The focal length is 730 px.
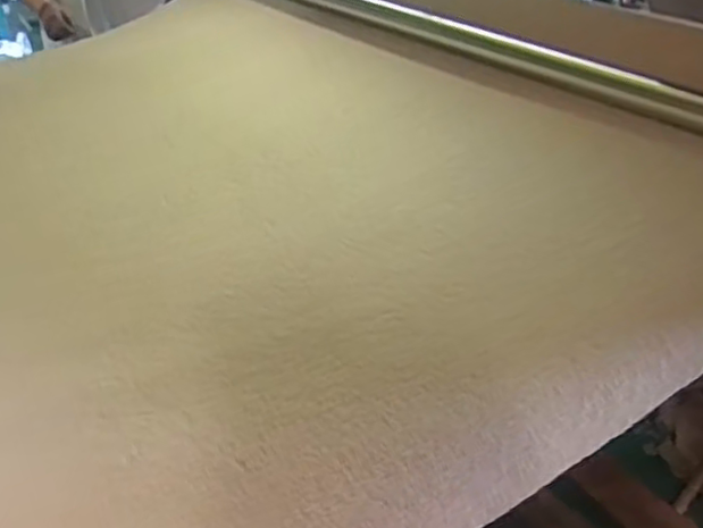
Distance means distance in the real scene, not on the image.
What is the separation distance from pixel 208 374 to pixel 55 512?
21.9 cm

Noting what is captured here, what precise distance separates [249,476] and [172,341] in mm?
226

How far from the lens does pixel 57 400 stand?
2.175 feet

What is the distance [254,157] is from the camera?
128.0cm

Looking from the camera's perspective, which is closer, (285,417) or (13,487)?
(13,487)

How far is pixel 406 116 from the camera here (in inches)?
50.91

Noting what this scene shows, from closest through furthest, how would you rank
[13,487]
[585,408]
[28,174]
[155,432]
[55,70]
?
[13,487] → [155,432] → [585,408] → [28,174] → [55,70]

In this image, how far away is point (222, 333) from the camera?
80.7 cm

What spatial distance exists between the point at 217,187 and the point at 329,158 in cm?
19.8

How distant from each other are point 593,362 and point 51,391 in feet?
1.784

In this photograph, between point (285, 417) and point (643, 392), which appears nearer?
point (285, 417)

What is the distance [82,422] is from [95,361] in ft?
0.340

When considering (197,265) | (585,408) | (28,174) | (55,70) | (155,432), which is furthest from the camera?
(55,70)

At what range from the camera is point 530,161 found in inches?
43.06

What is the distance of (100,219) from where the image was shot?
1.065 metres

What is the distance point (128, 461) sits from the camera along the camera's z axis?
60.5 centimetres

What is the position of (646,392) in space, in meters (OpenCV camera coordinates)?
(0.315, 0.138, 0.772)

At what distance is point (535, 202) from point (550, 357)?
0.335 meters

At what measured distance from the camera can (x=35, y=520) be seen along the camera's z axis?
52.9 centimetres

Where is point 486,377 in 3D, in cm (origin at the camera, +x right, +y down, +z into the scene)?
(13.8, 11.7, 74.0)

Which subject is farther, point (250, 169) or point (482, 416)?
point (250, 169)

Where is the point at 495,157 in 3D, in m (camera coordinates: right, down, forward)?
(0.218, -0.158, 1.129)

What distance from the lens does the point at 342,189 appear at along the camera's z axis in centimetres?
116.2
